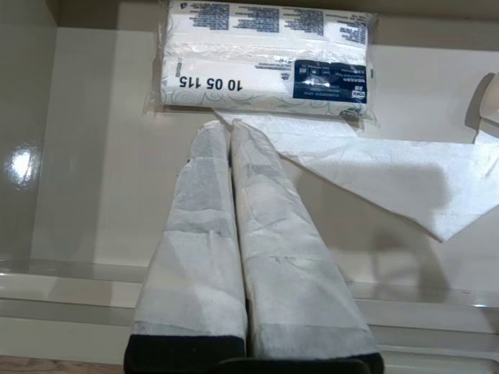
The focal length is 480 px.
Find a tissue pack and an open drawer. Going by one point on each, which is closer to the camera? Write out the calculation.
Tissue pack: at (266, 58), depth ~ 43.6 cm
Open drawer: at (4, 134), depth ~ 37.3 cm
Compare the depths: 37.3 < 43.6
Answer: open drawer
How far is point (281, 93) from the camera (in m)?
0.432
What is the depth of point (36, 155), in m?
0.445
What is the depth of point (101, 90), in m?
0.472
